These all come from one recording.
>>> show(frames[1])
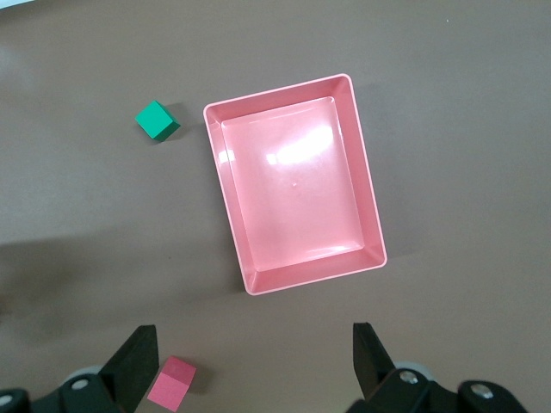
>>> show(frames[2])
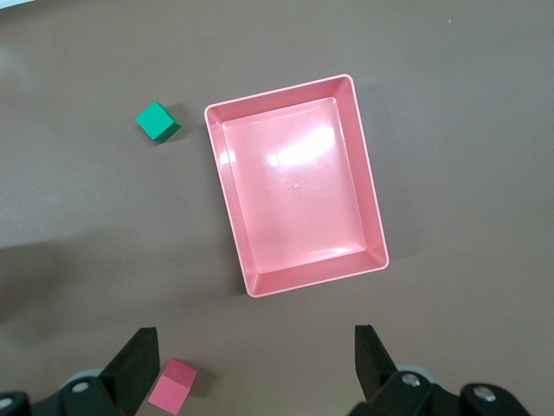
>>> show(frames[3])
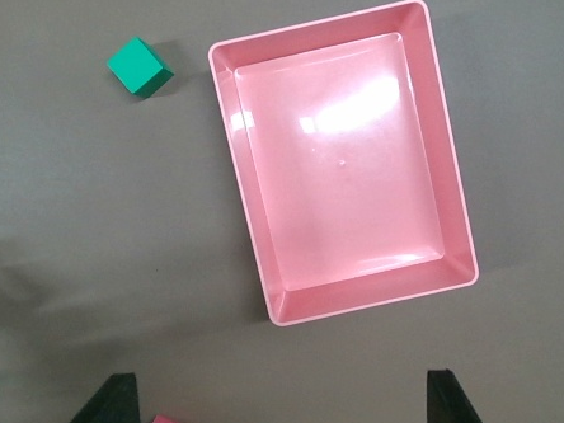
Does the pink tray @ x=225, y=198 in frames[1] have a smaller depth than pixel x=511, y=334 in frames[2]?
yes
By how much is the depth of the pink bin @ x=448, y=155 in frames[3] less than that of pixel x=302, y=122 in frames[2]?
8.9 centimetres
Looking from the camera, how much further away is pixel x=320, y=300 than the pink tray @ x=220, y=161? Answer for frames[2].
9.6 centimetres
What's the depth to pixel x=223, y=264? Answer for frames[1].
65.1 centimetres
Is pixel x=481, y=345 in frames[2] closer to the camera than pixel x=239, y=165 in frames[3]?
no
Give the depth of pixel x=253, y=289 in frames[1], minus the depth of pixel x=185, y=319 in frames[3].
-9.9 centimetres
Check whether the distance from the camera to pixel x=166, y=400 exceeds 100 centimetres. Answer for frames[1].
no
